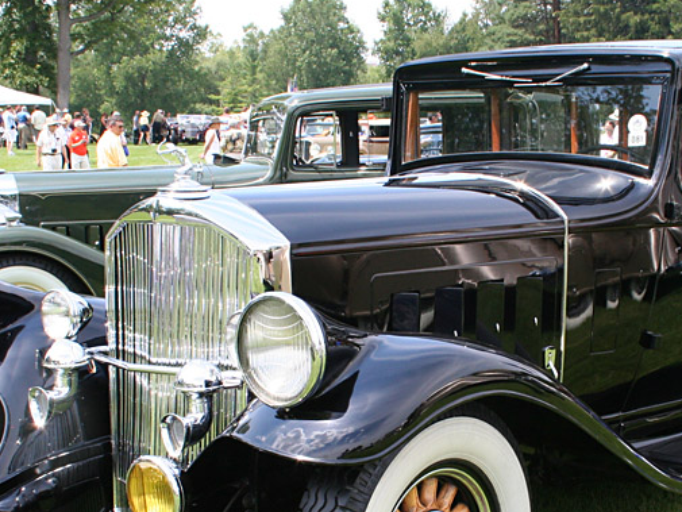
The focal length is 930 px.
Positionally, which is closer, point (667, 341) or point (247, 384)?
point (247, 384)

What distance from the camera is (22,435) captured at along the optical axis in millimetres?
3167

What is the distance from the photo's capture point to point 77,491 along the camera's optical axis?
10.2 ft

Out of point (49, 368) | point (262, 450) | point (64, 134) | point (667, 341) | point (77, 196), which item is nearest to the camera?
point (262, 450)

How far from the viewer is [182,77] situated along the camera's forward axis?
8056 centimetres

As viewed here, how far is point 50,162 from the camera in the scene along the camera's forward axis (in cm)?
2028

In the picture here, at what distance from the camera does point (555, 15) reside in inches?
2961

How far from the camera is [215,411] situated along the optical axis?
280 centimetres

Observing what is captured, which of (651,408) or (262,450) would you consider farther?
(651,408)

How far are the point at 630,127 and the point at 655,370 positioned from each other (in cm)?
103

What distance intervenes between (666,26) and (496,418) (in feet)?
240

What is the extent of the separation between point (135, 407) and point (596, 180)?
6.47 ft

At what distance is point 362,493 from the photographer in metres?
2.37

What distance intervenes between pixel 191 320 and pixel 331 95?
17.4ft

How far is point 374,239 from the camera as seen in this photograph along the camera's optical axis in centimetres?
303

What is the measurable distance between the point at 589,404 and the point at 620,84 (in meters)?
1.33

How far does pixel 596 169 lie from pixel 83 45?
47049 mm

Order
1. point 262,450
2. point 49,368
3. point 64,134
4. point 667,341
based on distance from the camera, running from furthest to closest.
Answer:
point 64,134 → point 667,341 → point 49,368 → point 262,450

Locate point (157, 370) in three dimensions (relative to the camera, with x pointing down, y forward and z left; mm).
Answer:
(360, 2959, 567)

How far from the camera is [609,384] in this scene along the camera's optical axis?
3715mm

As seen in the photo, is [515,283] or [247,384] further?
[515,283]

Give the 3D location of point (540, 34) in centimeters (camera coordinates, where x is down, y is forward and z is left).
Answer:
(-1772, 7503, -1607)

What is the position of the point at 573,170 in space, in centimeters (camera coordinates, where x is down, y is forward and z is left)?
(-35, 383, -97)
